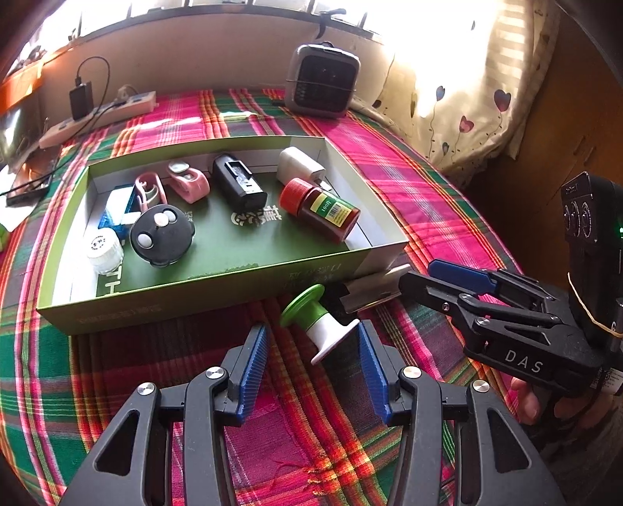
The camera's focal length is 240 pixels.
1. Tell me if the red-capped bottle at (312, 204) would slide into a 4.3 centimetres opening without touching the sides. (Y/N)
Y
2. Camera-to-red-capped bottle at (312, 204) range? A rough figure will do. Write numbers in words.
Seventeen centimetres
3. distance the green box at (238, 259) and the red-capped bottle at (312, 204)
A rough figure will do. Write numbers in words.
Six centimetres
